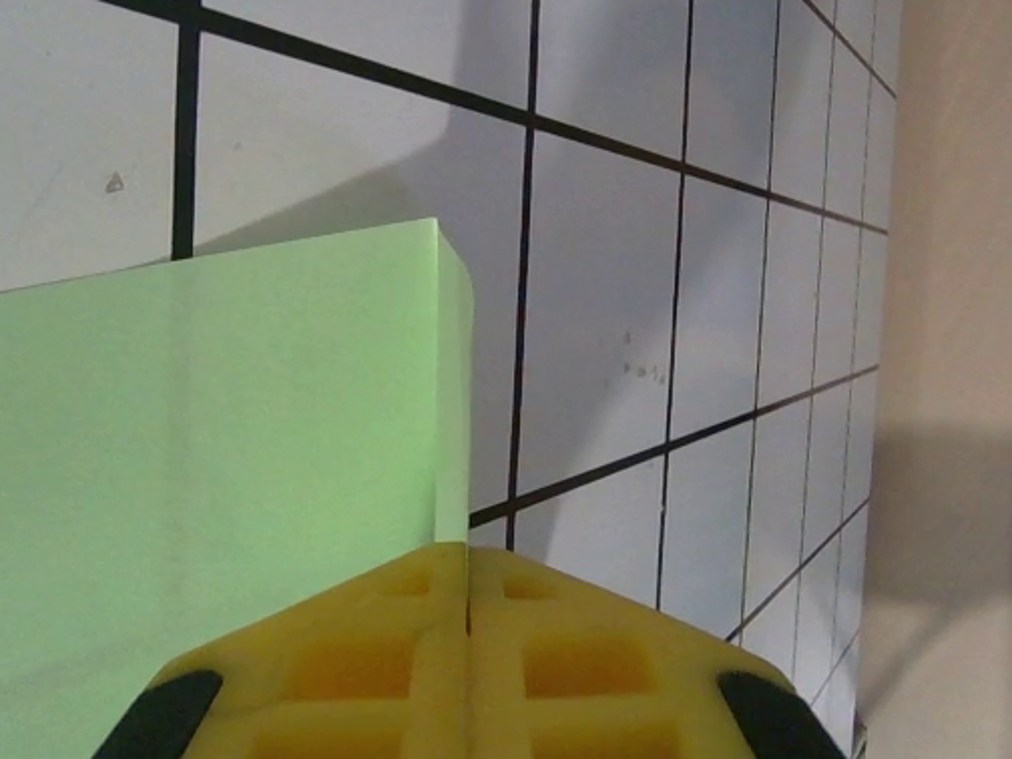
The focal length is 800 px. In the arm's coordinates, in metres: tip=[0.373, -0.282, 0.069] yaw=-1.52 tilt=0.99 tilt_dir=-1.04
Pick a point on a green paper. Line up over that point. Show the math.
Green paper: pixel (189, 474)
Going straight down, the gripper lands at: (183, 499)
Gap right in the picture ≈ 0.001 m
Gap up in the picture ≈ 0.004 m
Picture right, in the arm's axes = (cos(yaw), sin(yaw)) = (cos(-1.52), sin(-1.52)) = (0.051, -0.999)
Picture up, in the arm's axes = (-sin(yaw), cos(yaw)) = (0.999, 0.051)
Move = gap right × picture right + gap up × picture up = 0.001 × (0.051, -0.999) + 0.004 × (0.999, 0.051) = (0.004, -0.001) m
Goal = tip + move = (0.373, -0.282) + (0.004, -0.001) = (0.377, -0.283) m
Length of the move = √(0.004² + (-0.001)²) = 0.004 m
Already lined up (within 0.02 m)? 0.004 < 0.02, so yes
